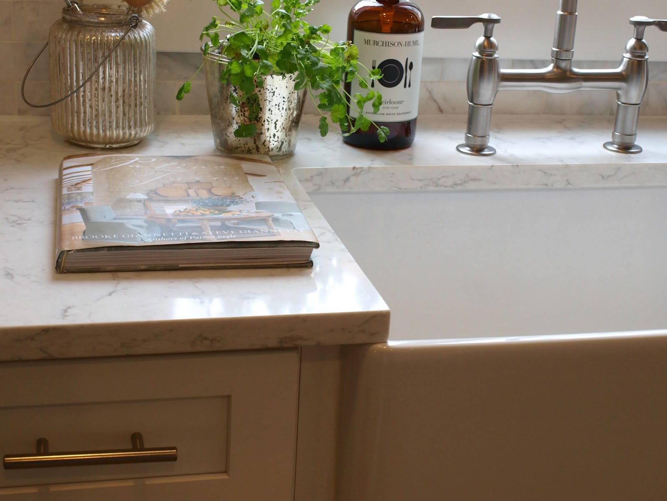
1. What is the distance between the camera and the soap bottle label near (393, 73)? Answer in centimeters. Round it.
about 148cm
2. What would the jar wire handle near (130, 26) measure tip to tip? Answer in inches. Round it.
about 6in
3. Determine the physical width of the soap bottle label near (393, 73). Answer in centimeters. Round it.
about 11cm
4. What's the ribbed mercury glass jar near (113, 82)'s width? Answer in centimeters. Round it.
about 13cm
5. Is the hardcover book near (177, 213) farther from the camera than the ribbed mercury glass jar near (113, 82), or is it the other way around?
the ribbed mercury glass jar
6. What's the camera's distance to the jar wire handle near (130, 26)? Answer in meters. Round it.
about 1.39m
